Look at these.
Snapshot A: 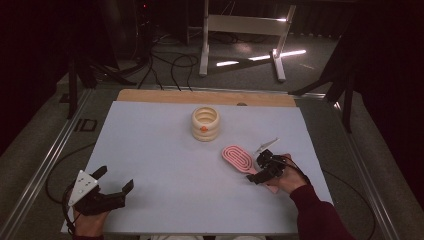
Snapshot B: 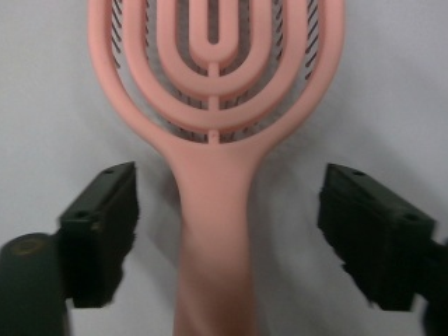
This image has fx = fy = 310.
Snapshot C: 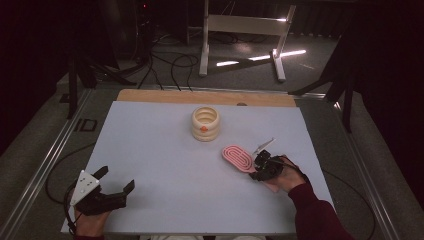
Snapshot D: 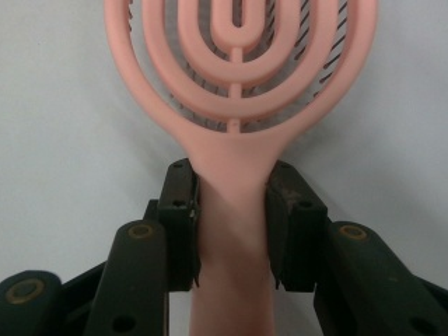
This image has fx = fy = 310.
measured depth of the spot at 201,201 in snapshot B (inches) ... 3.5
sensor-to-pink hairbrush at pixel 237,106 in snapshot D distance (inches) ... 2.8
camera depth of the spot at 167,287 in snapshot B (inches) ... 4.3
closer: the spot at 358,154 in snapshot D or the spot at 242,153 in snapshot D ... spot at 242,153 in snapshot D
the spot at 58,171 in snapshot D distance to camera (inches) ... 4.2
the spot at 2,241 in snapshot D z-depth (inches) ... 4.1
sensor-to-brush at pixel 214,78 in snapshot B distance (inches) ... 3.5
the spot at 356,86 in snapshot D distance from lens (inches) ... 4.5
